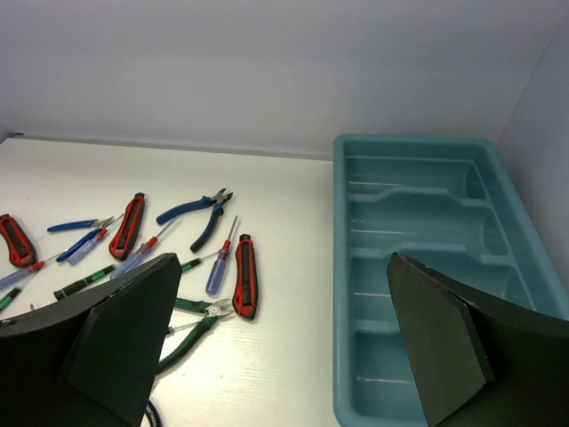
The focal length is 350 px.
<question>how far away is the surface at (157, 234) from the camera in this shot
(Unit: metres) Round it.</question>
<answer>0.65 m</answer>
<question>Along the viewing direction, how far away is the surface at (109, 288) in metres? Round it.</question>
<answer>0.10 m</answer>
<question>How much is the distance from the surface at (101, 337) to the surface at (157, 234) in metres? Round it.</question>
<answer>0.59 m</answer>
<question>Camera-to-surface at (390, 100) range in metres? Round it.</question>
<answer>0.68 m</answer>
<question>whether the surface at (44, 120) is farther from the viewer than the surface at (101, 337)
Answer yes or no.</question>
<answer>yes</answer>
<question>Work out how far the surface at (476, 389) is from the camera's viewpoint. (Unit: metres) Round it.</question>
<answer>0.08 m</answer>
